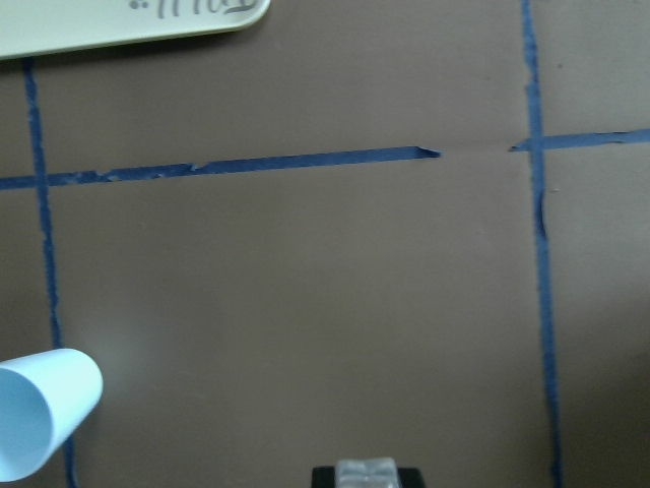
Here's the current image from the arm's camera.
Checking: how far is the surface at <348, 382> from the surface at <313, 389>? 0.029 metres
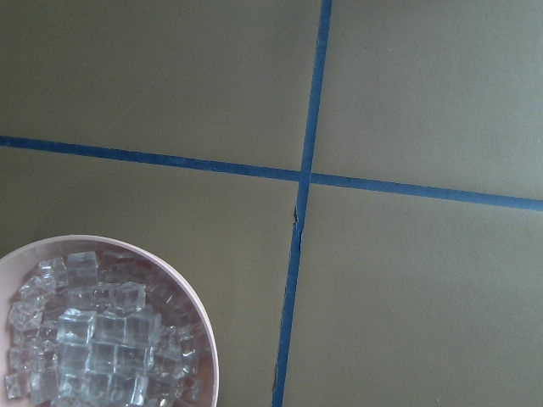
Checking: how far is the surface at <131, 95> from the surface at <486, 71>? 0.345 metres
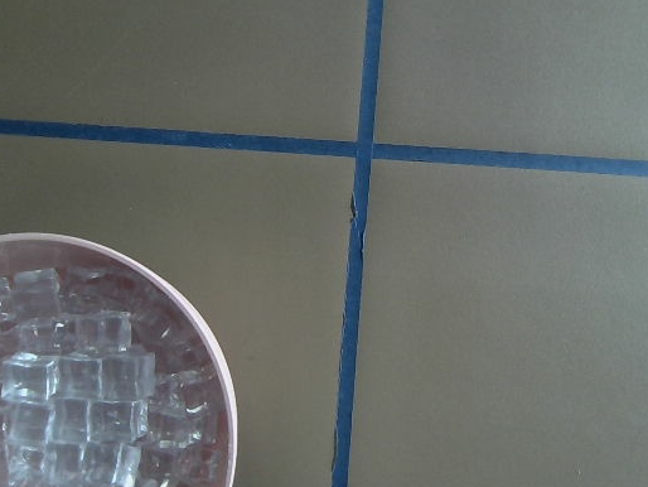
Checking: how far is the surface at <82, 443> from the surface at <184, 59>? 0.242 metres
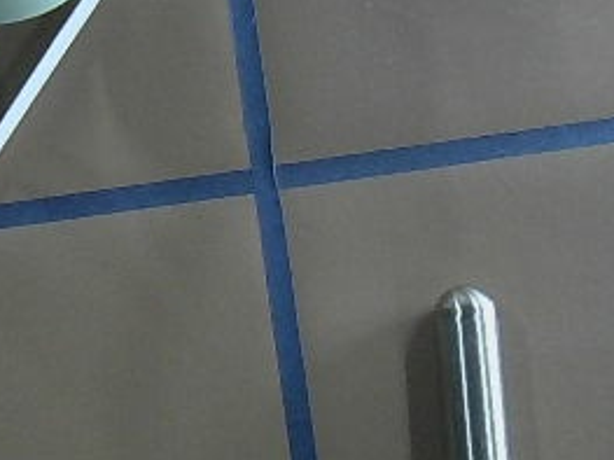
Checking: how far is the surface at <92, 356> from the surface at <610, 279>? 0.201 metres
